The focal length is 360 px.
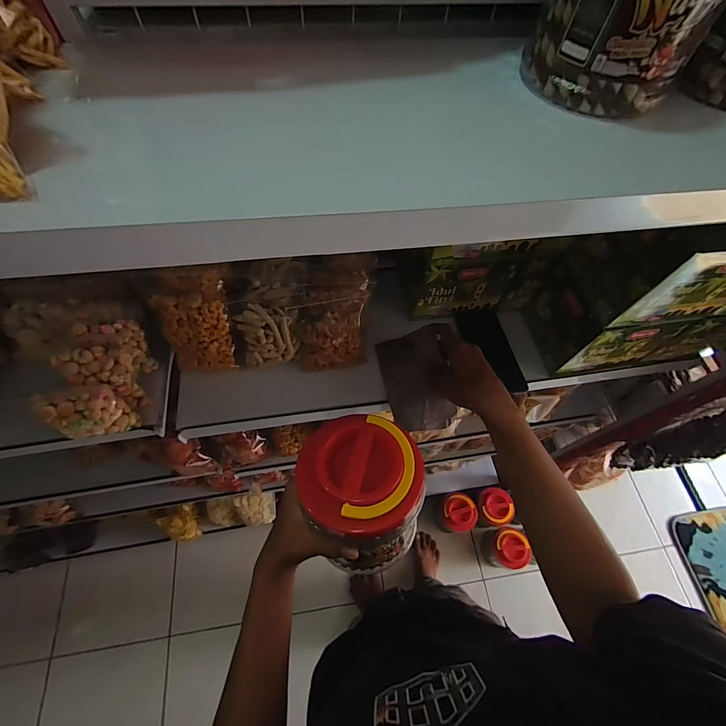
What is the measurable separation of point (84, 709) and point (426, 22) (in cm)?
206.3

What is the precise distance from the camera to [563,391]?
29.92 inches

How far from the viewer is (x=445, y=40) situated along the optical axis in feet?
1.310

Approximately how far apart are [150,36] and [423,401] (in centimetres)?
53.0

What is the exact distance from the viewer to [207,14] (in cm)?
35.7

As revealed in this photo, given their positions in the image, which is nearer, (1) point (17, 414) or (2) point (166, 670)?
(1) point (17, 414)

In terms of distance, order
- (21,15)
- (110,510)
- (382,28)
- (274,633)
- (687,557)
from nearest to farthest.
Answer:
(21,15), (382,28), (274,633), (110,510), (687,557)

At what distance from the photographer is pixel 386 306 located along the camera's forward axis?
2.300ft

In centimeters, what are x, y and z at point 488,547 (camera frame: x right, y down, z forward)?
(52.9, 77.3, 150.9)

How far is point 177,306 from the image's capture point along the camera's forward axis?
49.0 centimetres

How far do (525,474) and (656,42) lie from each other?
0.427 metres

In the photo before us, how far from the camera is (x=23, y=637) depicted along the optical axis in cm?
138.5

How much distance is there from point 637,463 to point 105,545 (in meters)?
1.895

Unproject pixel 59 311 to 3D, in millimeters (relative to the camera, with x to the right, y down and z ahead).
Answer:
(-427, -72, 505)

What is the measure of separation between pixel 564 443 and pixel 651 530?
100.1 centimetres

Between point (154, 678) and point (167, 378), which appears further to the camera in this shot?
point (154, 678)

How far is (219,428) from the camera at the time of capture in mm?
567

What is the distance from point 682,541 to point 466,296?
1879 millimetres

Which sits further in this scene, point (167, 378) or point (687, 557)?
point (687, 557)

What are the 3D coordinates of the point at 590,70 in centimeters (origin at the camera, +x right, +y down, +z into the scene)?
(19.1, -24.5, 30.1)

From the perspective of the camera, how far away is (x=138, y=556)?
165.6cm

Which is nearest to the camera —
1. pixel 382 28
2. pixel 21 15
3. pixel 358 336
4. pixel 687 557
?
pixel 21 15

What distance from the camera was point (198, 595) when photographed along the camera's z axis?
1.466m
